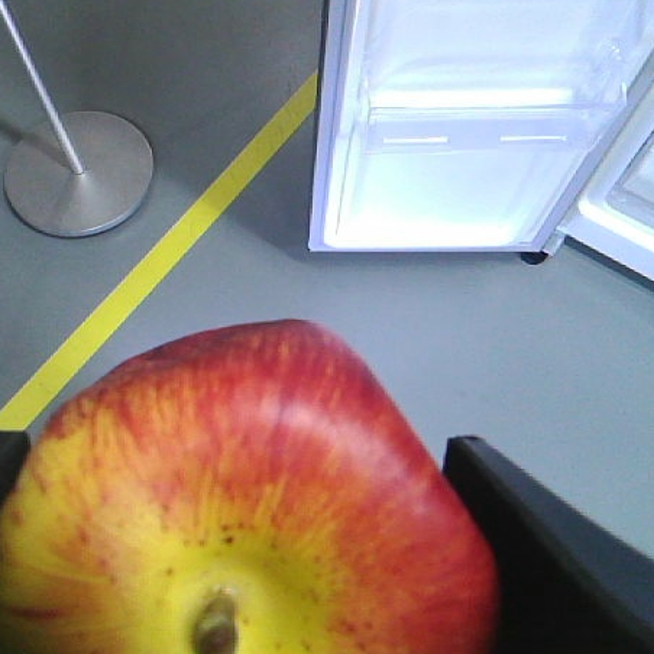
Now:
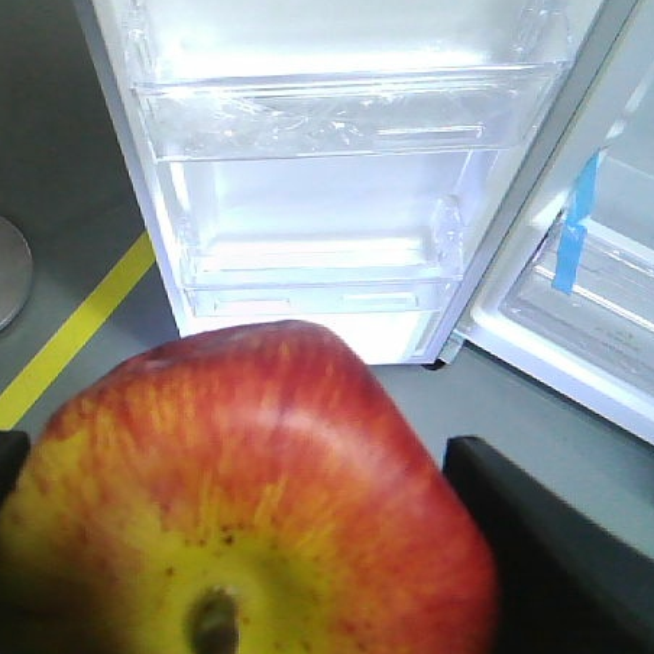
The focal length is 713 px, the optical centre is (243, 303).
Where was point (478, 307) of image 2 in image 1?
[585, 196]
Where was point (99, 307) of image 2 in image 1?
[214, 202]
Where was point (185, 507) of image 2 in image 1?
moved
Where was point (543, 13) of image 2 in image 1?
out of view
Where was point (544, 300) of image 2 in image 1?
[649, 190]
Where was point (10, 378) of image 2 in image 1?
[135, 261]
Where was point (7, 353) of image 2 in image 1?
[132, 240]
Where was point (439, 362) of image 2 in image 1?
[542, 254]
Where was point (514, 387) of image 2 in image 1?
[611, 280]
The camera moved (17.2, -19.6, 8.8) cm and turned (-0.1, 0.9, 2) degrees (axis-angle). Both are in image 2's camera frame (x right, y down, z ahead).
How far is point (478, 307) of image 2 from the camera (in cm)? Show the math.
Same point in image 1: (585, 196)
Lens distortion: small
With the camera's turn undone = (585, 196) rotated by (0.1, -0.9, -2) degrees = (567, 184)
Parallax in y = 184 - 307 = -123 px
Pixels from centre = 184 - 303 = -119 px
Depth = (focal length * move down - pixels from centre * move ahead) / parallax = (713 * (-19.6) - (-119) * 8.8) / (-123) = (-13974.8 - (-1047.2)) / (-123) = -12927.6 / (-123) = 105.1 cm
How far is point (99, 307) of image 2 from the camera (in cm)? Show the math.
Same point in image 1: (214, 202)
Lens distortion: small
With the camera's turn undone = (214, 202) rotated by (0.1, -0.9, -2) degrees = (199, 202)
Parallax in y = 202 - 307 = -105 px
Pixels from centre = 202 - 303 = -101 px
Depth = (focal length * move down - pixels from centre * move ahead) / parallax = (713 * (-19.6) - (-101) * 8.8) / (-105) = (-13974.8 - (-888.8)) / (-105) = -13086 / (-105) = 124.6 cm
